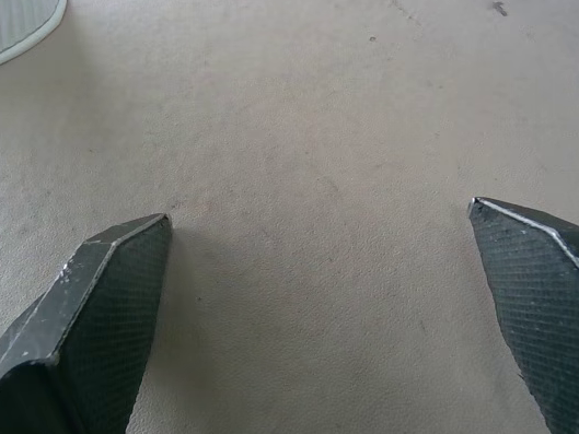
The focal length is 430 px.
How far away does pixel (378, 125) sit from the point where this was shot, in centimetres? Looks like 12.7 centimetres.
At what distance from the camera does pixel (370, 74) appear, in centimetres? Estimated at 13.9 centimetres.
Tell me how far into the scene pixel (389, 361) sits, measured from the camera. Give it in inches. Depth: 3.6 inches.
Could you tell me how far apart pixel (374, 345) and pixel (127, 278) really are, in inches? roughly 2.1 inches
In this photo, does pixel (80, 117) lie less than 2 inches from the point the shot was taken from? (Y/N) N
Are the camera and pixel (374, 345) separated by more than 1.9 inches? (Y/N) Y
